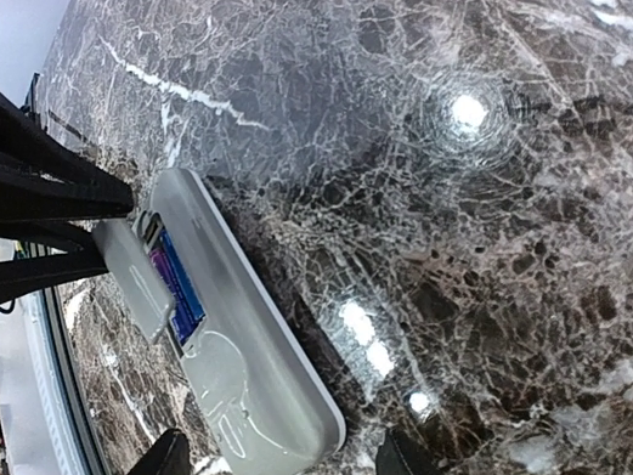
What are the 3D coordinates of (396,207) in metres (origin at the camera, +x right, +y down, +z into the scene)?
(0.023, -0.009, 0.117)

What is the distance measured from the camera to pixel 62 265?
0.133 m

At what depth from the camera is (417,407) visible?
0.348 ft

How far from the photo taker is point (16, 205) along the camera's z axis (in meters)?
0.099

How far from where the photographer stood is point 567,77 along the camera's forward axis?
0.285ft

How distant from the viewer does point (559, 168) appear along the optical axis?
88mm

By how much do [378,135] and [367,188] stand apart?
17 millimetres

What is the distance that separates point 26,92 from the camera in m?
0.569

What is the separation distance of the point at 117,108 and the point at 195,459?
228 mm

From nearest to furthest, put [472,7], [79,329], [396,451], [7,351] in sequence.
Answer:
[396,451]
[472,7]
[79,329]
[7,351]

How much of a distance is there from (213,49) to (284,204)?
9.9 centimetres

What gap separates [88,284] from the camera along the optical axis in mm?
262

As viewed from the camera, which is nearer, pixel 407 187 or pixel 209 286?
pixel 407 187

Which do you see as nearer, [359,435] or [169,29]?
[359,435]

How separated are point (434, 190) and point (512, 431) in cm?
6.6

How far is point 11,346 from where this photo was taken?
449 mm

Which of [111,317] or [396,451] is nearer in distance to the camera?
[396,451]

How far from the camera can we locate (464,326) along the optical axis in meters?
0.101

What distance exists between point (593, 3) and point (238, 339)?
0.142 metres

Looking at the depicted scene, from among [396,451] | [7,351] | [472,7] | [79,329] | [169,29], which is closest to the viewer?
[396,451]

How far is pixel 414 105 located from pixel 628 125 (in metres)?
0.060

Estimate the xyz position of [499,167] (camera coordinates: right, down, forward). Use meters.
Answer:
(0.047, -0.018, 0.098)

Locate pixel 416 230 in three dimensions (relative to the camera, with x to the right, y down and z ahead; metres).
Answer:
(0.027, -0.002, 0.112)
